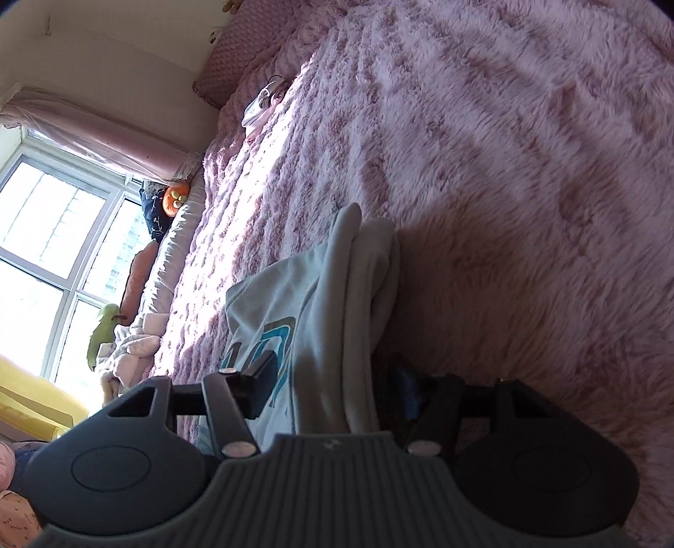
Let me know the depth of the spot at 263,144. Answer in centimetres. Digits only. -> 89.4
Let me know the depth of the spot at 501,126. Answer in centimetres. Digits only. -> 16.9
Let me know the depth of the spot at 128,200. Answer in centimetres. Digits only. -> 204.3
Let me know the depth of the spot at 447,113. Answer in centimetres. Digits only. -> 22.1
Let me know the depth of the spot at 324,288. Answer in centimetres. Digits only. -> 16.5
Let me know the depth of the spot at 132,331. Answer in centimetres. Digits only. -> 113.9
